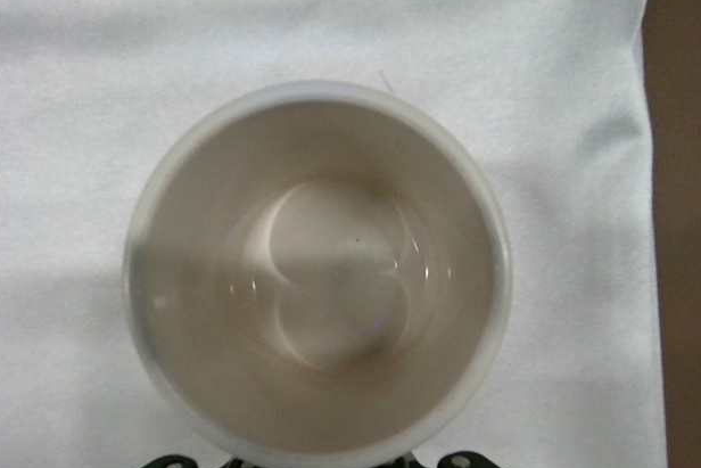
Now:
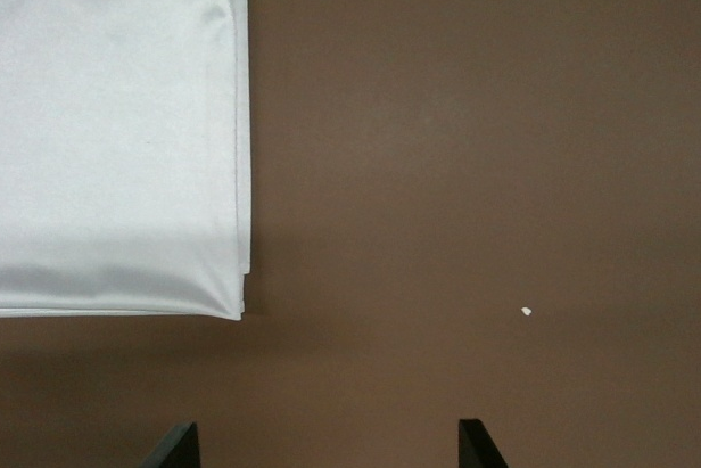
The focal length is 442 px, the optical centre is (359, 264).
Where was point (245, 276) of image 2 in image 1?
out of view
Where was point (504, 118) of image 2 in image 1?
out of view
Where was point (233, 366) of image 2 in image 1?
out of view
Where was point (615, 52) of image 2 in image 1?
out of view
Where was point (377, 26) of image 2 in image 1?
out of view
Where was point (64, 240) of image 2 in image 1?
out of view
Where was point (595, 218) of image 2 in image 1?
out of view
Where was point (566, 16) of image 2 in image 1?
out of view
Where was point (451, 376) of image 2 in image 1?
out of view
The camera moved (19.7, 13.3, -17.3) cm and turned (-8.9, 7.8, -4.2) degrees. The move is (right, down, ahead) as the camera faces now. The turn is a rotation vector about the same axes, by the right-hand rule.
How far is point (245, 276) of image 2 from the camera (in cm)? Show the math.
Match in image 1: out of view, so can't triangulate
Depth ≈ 41.3 cm
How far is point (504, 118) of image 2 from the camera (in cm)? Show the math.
Match in image 1: out of view, so can't triangulate
Depth ≈ 40.9 cm
